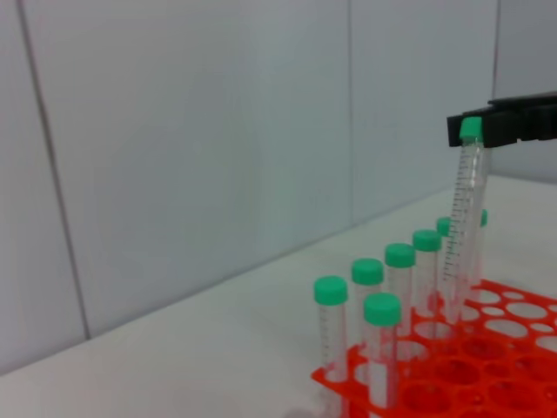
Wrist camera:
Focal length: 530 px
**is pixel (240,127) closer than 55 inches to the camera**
yes

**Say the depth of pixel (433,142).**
33.3 inches

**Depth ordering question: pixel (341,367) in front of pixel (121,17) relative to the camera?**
yes

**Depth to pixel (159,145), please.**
20.9 inches

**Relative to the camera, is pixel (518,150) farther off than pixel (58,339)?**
yes

